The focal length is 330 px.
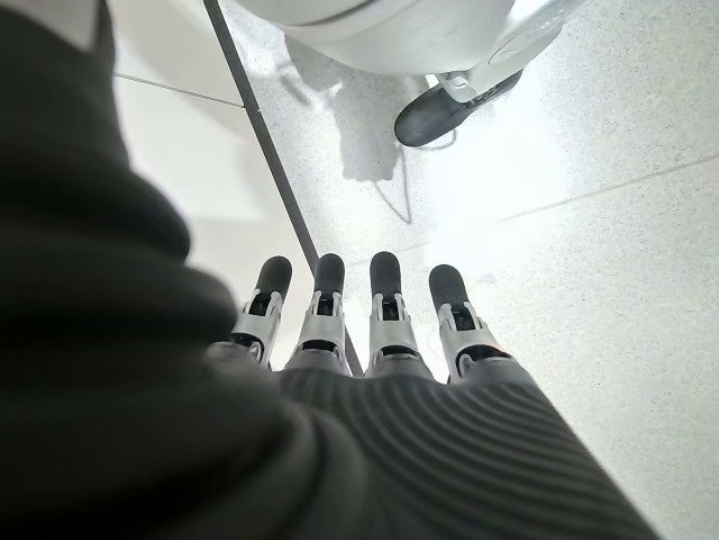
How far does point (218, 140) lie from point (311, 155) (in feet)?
0.59

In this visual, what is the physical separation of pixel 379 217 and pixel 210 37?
13.43 inches

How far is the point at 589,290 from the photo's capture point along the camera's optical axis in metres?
0.51

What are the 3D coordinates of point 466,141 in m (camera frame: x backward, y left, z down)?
(-0.495, -0.204, -0.196)

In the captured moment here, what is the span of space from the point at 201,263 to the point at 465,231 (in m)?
0.40

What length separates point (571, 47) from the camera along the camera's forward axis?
432 mm

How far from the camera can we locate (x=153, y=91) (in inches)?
13.00

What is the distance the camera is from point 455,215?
1.720 feet

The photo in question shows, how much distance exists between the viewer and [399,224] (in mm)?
543

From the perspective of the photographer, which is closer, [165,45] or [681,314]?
[165,45]

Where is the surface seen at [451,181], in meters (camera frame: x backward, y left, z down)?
(-0.514, -0.187, -0.141)

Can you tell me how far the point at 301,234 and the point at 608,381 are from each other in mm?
542

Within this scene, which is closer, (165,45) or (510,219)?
(165,45)

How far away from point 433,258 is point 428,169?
0.14m

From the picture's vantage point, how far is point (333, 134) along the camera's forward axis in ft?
1.74

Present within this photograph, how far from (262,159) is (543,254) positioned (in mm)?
446

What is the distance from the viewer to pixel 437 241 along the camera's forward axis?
53.8cm

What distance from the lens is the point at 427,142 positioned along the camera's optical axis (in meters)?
0.50

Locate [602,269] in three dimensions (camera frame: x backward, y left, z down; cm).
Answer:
(-49.8, -41.0, -0.5)

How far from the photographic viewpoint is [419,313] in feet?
1.86

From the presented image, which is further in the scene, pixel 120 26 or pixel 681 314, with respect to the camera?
pixel 681 314
